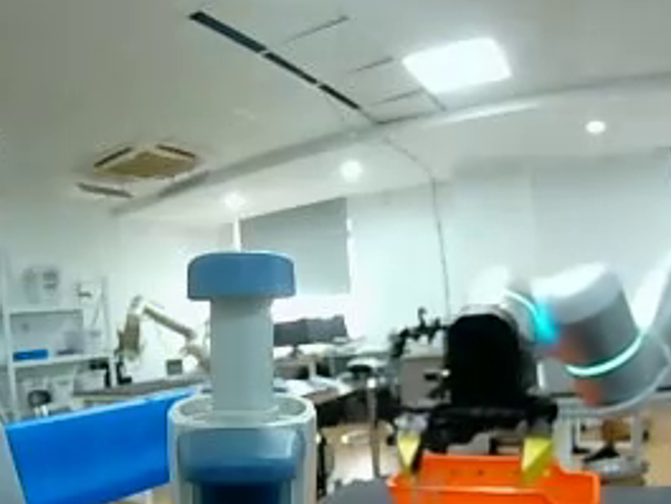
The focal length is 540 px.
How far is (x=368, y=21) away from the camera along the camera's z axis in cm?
278.0

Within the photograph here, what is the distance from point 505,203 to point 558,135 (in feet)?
3.50

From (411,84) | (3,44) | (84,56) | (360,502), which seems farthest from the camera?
(411,84)

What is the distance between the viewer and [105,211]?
5.53 m

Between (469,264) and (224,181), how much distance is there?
2.60 meters

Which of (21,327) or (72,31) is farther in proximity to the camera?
(21,327)

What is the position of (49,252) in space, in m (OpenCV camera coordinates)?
(-2.823, -0.079, 4.838)

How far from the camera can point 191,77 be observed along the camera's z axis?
3.13 meters

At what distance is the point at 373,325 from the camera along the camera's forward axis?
5.92 meters

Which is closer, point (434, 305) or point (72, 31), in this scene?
point (72, 31)

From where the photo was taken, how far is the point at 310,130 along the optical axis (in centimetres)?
434.6

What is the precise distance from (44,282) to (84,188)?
0.98 meters

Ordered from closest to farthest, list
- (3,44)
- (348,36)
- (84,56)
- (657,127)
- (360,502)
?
(360,502), (3,44), (84,56), (348,36), (657,127)

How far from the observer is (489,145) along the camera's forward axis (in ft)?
15.63

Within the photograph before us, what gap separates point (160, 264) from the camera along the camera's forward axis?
600.1 centimetres

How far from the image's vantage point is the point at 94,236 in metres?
5.33

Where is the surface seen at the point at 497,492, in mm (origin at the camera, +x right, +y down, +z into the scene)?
(214, 290, 608)

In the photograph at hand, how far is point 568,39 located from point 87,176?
13.274ft

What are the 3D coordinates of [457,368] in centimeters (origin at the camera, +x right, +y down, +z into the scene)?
(11.0, 10.0, 46.5)

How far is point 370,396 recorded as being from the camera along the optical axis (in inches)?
110.82

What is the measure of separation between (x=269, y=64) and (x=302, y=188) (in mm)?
2589

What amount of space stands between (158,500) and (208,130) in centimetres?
275.4

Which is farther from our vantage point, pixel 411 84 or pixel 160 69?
pixel 411 84
